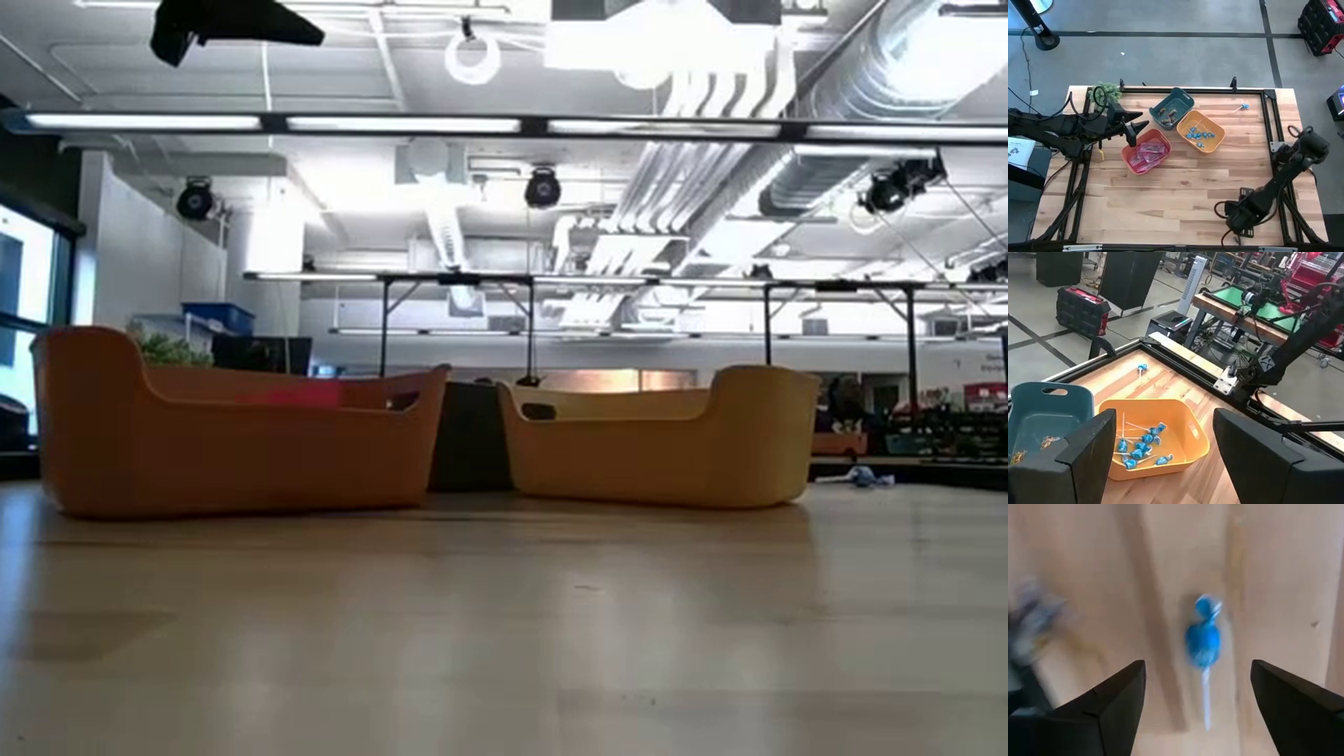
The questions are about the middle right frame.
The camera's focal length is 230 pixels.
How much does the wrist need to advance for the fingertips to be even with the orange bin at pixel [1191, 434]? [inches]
About 12.4 inches along the axis.
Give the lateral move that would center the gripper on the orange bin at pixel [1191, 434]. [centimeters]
8.3 centimeters right or so.
